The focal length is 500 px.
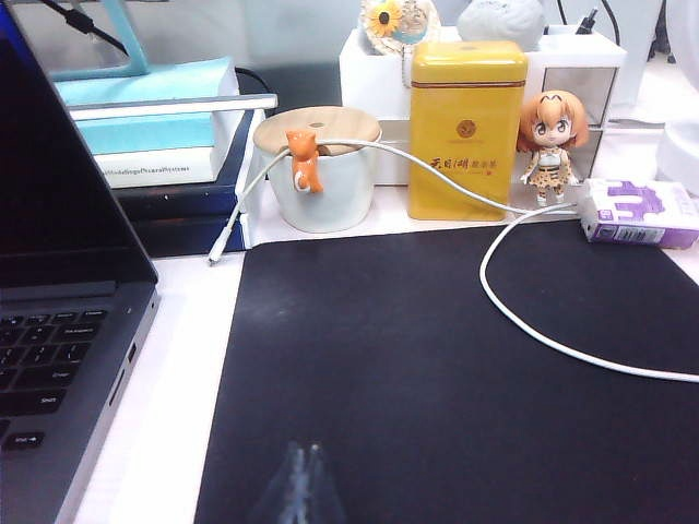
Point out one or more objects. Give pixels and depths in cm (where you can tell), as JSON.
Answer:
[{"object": "white cable", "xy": [521, 323]}, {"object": "small figurine", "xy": [549, 142], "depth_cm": 40.2}, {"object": "pale cup", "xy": [347, 188], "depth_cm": 39.7}]

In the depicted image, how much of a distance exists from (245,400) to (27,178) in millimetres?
168

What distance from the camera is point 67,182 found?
278 mm

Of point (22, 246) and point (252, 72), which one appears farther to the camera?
point (252, 72)

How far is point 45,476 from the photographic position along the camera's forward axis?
227mm

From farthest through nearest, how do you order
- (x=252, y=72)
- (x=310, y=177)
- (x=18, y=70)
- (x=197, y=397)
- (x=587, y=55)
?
1. (x=252, y=72)
2. (x=587, y=55)
3. (x=310, y=177)
4. (x=197, y=397)
5. (x=18, y=70)

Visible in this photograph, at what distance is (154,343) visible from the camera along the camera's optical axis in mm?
317

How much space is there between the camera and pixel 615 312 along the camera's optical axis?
1.058 feet

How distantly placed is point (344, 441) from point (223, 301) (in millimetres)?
147

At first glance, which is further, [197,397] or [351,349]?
[351,349]

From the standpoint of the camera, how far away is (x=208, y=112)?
1.307ft

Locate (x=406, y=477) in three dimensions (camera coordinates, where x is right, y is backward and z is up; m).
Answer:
(0.024, -0.233, -0.102)

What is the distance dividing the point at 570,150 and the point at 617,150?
0.134 metres

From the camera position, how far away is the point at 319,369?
0.954 feet

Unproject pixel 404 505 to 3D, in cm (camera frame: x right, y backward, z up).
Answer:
(2.2, -22.2, -10.9)

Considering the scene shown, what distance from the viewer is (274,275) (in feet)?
1.211

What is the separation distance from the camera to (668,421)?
0.253 m

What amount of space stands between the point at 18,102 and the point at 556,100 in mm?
357
